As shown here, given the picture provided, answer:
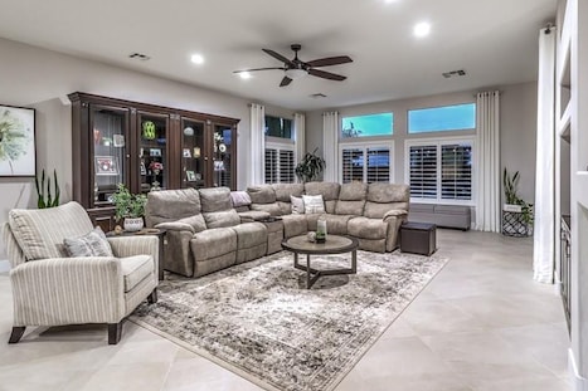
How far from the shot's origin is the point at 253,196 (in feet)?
19.6

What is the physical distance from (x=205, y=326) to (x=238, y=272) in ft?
4.61

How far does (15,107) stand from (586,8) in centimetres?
565

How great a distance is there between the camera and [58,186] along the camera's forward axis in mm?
4636

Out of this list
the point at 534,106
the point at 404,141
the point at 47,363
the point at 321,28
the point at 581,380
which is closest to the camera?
the point at 581,380

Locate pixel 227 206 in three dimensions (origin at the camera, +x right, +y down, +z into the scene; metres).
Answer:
(-1.00, 0.15, 5.09)

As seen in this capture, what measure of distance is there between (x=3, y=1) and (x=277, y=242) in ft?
13.5

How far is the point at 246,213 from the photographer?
5417mm

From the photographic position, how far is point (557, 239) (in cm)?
357

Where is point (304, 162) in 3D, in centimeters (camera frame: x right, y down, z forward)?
(28, -90, 890)

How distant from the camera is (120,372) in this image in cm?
218

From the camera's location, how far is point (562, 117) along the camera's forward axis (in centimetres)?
325

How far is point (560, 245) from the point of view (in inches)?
126

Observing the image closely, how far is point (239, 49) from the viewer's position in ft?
14.5

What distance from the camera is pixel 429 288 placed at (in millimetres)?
3568

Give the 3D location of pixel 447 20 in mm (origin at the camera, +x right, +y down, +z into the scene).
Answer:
(1667, -1904, 3508)

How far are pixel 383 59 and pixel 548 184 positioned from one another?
267 cm

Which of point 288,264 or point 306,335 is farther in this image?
point 288,264

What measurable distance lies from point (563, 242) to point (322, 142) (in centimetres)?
639

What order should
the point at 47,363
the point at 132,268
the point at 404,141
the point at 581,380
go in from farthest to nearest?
the point at 404,141 > the point at 132,268 > the point at 47,363 > the point at 581,380

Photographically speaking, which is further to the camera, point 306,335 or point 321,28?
point 321,28

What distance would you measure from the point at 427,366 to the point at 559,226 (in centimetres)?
244

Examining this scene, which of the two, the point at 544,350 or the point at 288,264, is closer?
the point at 544,350
